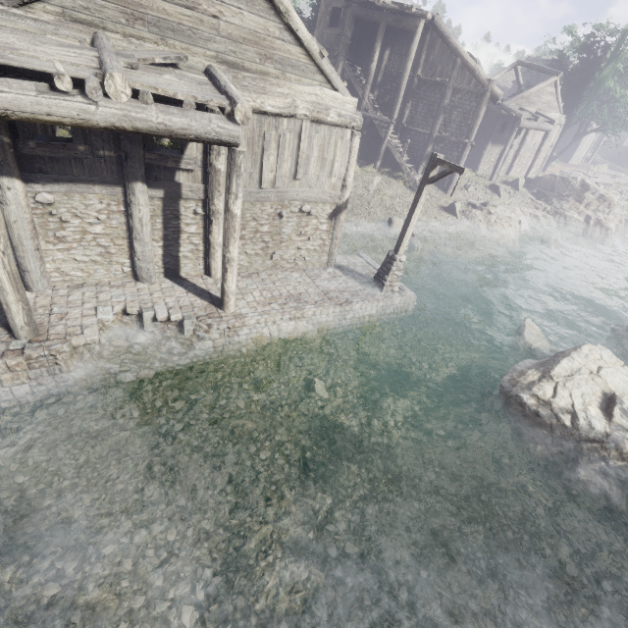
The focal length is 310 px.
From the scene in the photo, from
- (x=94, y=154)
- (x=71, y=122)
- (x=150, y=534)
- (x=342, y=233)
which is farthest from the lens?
(x=342, y=233)

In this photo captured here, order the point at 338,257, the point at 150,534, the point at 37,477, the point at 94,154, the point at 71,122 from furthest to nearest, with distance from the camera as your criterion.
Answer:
the point at 338,257, the point at 94,154, the point at 37,477, the point at 150,534, the point at 71,122

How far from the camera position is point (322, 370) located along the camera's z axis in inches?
391

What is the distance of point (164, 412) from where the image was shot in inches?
309

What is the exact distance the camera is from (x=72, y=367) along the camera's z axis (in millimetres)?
7637

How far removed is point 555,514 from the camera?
24.7 ft

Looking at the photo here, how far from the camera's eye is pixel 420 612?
564 cm

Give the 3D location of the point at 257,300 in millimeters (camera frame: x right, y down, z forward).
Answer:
(-1859, -436, 10344)

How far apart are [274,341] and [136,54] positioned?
7852 millimetres

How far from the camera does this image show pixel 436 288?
15.1m

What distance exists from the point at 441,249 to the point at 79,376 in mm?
17705

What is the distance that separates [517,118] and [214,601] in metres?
34.4

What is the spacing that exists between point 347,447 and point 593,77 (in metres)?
45.1

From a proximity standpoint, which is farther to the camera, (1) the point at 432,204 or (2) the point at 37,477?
(1) the point at 432,204

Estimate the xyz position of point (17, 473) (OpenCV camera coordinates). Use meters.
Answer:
(-5.94, 3.19, 6.28)

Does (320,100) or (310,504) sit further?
(320,100)

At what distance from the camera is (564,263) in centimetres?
2109

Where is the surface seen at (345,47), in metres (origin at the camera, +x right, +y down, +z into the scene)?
(2.09, -17.47, 20.59)

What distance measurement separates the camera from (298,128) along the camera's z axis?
9.55 meters

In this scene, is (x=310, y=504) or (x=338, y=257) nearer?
(x=310, y=504)

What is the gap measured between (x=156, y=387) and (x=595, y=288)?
2413 cm

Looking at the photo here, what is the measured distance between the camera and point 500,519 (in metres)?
7.22

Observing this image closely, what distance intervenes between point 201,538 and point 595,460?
31.2 feet
